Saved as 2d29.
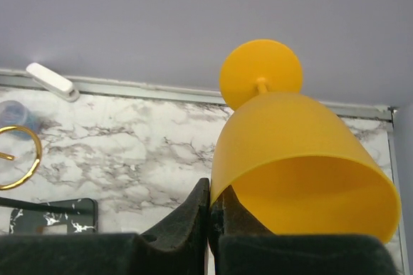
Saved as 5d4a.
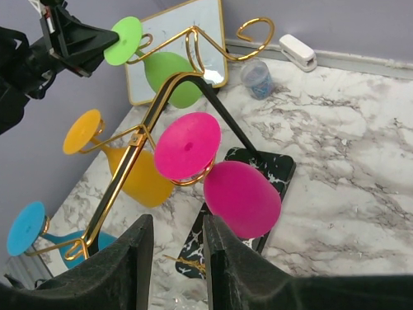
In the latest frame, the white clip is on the right.
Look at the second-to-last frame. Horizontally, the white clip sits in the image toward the left.
